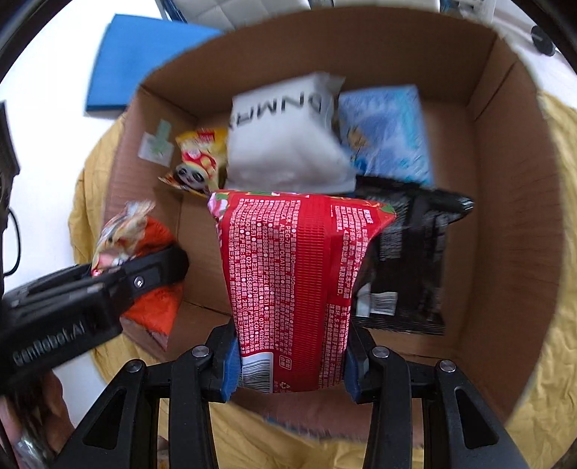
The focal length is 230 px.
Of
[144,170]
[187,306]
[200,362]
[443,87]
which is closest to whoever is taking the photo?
[200,362]

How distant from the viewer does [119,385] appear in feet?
0.167

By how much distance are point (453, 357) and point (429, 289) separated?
8.7 cm

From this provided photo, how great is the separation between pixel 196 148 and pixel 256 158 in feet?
0.256

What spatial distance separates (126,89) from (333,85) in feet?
1.681

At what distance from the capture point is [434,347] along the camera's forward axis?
0.154 meters

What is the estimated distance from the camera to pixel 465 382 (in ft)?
0.164

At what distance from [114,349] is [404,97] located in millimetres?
572

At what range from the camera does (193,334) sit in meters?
0.185

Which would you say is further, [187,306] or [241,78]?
[187,306]

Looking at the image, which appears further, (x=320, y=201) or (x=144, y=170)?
(x=144, y=170)

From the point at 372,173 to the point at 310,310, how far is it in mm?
109

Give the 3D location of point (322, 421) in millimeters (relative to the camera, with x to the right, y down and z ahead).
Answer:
(18, 98, 91)

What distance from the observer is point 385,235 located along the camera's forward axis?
13.5 cm

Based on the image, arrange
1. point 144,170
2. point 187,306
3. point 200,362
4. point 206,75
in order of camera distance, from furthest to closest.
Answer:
point 187,306
point 144,170
point 206,75
point 200,362

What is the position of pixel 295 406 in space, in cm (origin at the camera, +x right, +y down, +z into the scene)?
(0.4, 9.7, 10.4)

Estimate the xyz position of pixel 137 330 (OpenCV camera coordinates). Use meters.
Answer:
(-0.129, 0.080, 0.154)

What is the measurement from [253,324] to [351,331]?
0.141ft

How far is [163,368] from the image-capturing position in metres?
0.070

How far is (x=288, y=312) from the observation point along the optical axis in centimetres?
8.7

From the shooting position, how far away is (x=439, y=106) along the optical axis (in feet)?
0.518

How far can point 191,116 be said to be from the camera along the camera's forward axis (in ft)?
0.836

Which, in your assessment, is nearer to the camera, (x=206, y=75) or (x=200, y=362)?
(x=200, y=362)
